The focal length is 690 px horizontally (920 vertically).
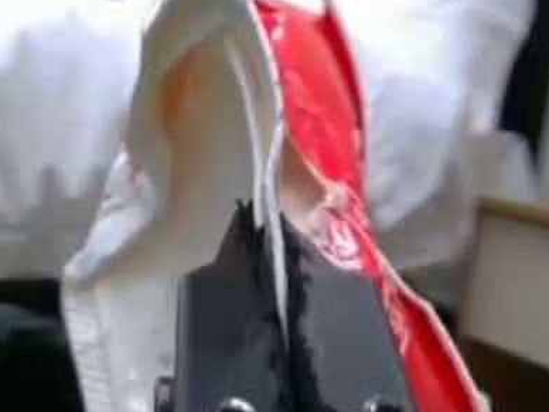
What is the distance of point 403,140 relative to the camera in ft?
3.13

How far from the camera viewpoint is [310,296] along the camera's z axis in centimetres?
11.9

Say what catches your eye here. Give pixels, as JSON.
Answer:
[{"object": "cup", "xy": [215, 156]}]

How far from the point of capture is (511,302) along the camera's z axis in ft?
3.44

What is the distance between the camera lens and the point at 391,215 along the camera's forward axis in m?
0.95

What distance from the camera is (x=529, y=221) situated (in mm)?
1031

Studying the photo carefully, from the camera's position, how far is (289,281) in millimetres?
123

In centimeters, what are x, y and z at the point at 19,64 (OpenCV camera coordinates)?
(-24.2, -10.0, 63.4)

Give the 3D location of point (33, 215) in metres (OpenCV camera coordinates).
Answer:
(-0.234, 0.007, 0.646)

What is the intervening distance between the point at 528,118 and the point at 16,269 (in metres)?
1.09

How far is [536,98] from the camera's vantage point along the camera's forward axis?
143.2 cm

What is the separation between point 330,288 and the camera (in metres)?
0.12
